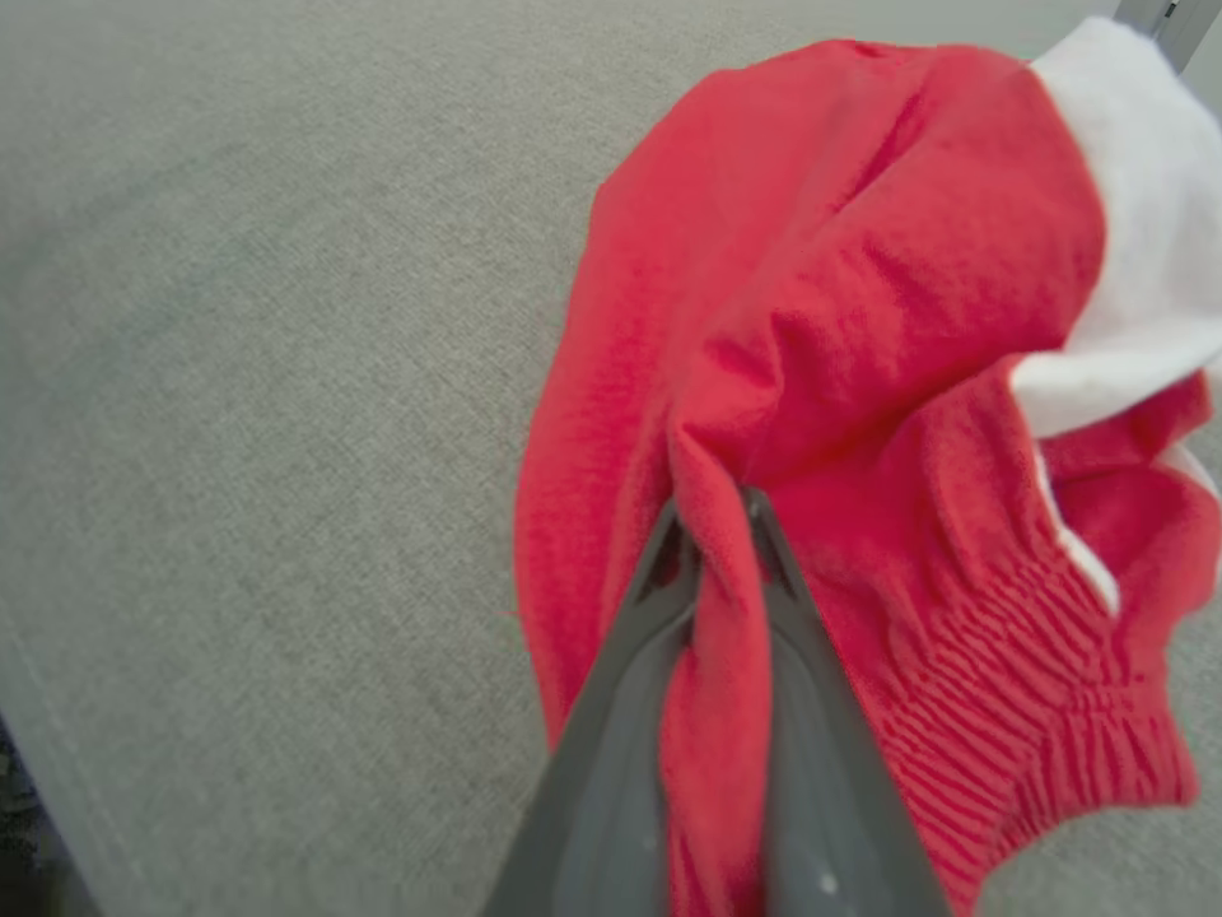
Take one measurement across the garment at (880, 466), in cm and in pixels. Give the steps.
Physical span ≈ 12.0 cm
Endpoints: (523, 469), (1197, 465)
Span in pixels = √((1197 - 523)² + (469 - 465)²) = 674 px
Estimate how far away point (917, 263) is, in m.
0.092
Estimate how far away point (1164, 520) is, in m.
0.103
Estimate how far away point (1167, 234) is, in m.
0.092
